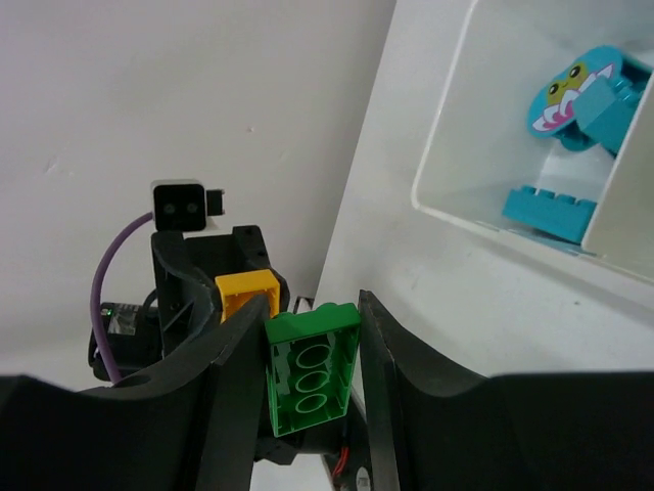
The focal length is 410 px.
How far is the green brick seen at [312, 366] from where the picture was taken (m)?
Roughly 0.140 meters.
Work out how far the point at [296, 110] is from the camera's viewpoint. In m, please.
Close to 0.684 meters.
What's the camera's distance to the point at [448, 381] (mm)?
The depth is 68 millimeters.
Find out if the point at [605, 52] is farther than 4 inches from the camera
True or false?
True.
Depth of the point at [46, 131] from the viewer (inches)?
Close to 22.7 inches.
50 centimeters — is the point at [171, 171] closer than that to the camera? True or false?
False.
